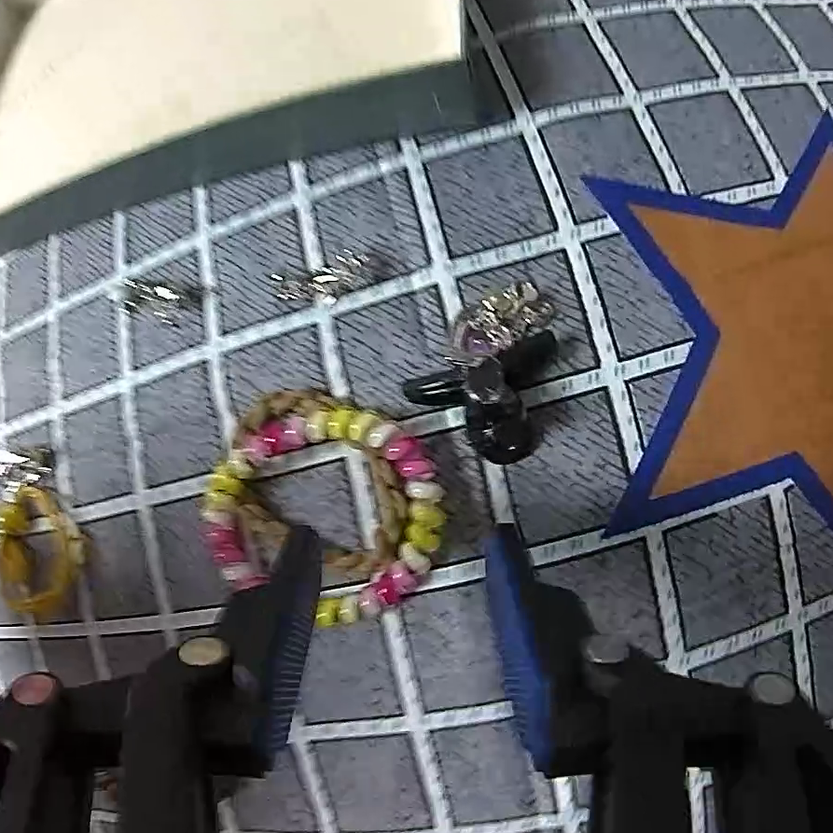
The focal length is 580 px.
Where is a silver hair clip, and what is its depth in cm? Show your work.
Pixel: (345, 273)
Edge pixels: (275, 295), (372, 265)
Size in pixels = sqrt((372 - 275)^2 + (295 - 265)^2) = 102 px
Real size: about 3.3 cm
Distance from the camera = focal length * real size / size in pixels = 580 * 3.3 / 102 = 18.8 cm
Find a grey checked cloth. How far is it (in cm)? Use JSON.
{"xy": [672, 12], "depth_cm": 16.3}
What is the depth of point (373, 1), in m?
0.189
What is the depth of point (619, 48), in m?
0.166
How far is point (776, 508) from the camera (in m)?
0.136
